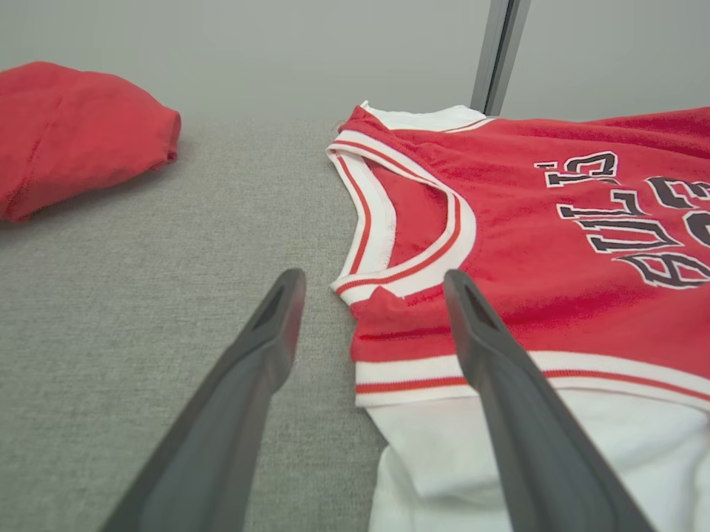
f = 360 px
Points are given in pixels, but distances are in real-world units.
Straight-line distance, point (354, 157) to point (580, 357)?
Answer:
~20.0 centimeters.
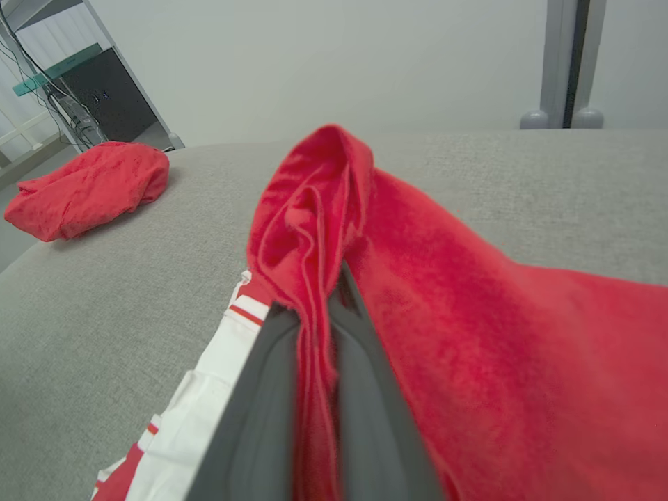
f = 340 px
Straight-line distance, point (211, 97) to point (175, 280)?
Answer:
~73.9 centimeters.
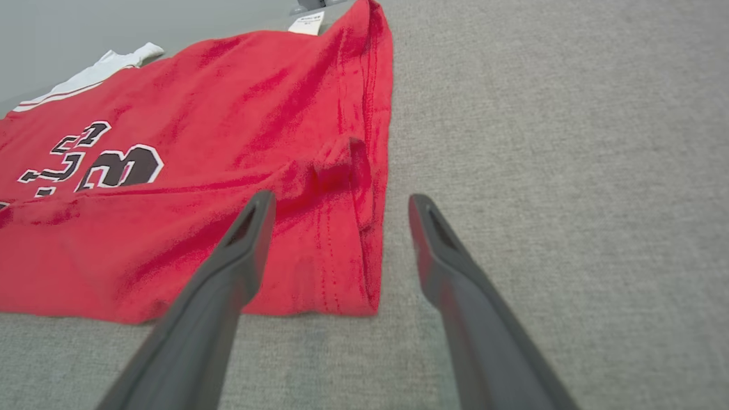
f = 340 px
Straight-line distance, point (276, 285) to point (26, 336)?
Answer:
~15.2 centimeters.
